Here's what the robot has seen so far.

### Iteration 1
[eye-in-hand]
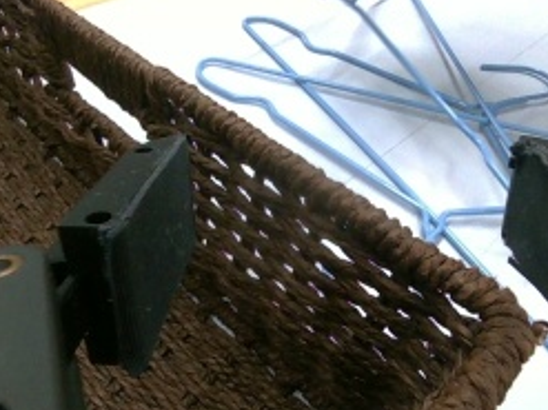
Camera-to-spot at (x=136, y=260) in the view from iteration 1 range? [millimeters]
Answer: Close to 83 mm.
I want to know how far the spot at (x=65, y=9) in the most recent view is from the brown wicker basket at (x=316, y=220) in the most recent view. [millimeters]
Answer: Close to 150 mm.

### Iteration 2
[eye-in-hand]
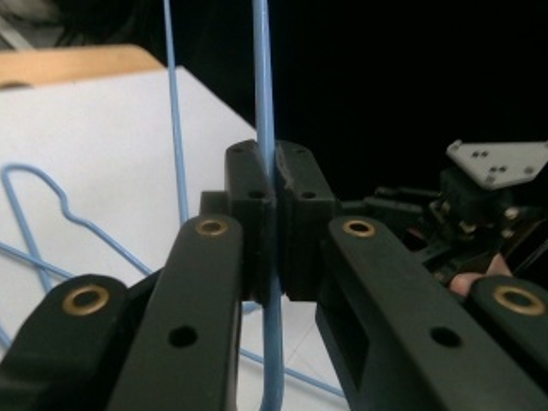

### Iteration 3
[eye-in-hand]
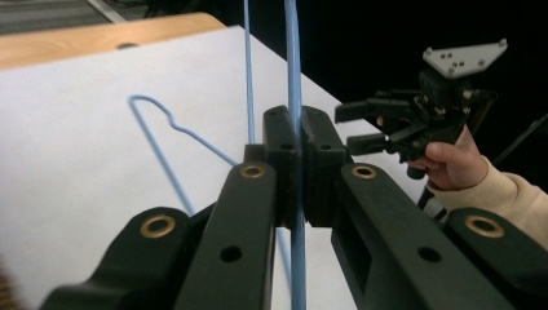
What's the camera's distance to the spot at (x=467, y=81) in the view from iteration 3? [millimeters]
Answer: The camera is 288 mm from the spot at (x=467, y=81) in the view from iteration 3.
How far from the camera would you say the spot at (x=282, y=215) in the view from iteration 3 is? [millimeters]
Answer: 93 mm, roughly.
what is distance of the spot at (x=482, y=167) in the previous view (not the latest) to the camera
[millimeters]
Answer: I'd say 290 mm.
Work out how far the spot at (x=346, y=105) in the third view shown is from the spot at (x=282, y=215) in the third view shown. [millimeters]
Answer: Straight line: 281 mm.
